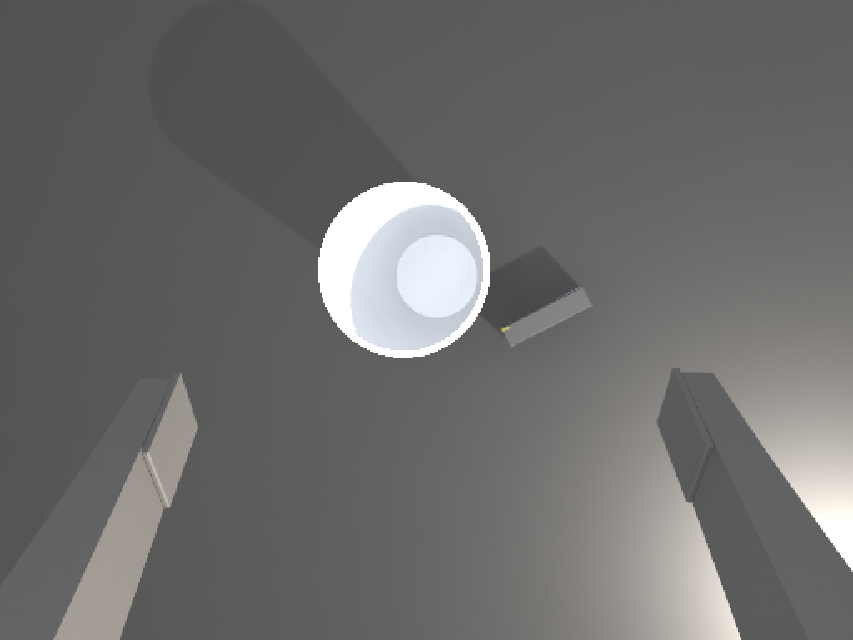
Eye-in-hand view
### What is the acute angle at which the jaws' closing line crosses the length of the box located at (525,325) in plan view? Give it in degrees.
27°

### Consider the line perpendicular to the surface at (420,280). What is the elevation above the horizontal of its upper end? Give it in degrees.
90°

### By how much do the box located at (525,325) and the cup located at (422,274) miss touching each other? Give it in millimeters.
19 mm

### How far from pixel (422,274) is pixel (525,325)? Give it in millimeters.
74 mm

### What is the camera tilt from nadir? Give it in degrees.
10°

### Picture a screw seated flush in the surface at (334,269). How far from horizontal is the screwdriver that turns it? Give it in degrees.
7°

